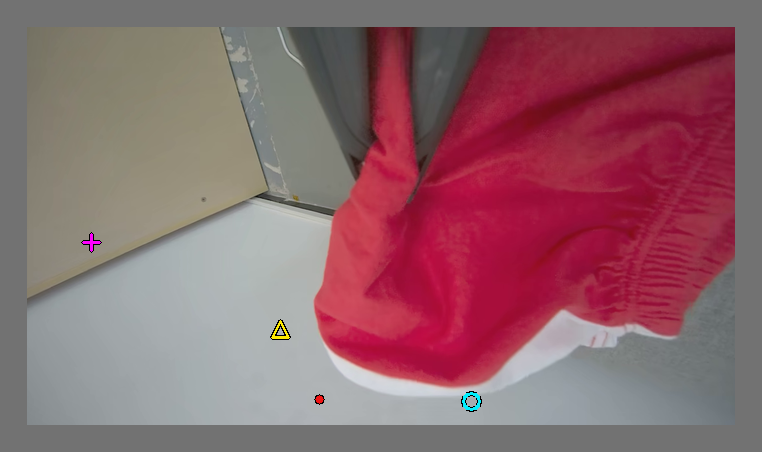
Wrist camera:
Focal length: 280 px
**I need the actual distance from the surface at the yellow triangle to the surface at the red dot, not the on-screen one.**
131 millimeters

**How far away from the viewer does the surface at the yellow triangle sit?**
442 millimeters

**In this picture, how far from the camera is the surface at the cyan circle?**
335 millimeters

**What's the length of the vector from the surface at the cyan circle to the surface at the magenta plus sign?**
700 millimeters

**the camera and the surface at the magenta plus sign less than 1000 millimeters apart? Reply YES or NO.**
YES

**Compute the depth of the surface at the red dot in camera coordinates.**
354 millimeters

